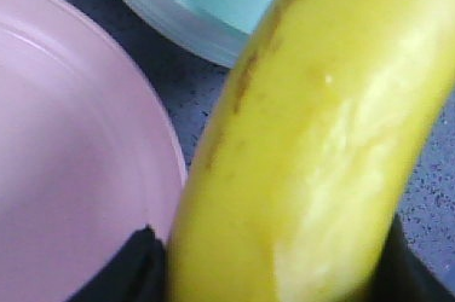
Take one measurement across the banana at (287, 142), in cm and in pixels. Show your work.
Real size ~ 3.7 cm
Edge pixels: (213, 114), (403, 187)
Apparent size = sqrt((403 - 213)**2 + (187 - 114)**2) = 204 px
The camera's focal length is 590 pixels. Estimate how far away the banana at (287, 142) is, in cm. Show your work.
Distance from the camera = focal length * real size / apparent size = 590 * 3.7 / 204 = 10.7 cm
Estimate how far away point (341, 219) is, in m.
0.100
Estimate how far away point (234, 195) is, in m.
0.100
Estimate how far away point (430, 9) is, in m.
0.103
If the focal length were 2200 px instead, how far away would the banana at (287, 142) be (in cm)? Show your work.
Distance from the camera = focal length * real size / apparent size = 2200 * 3.7 / 204 = 39.9 cm
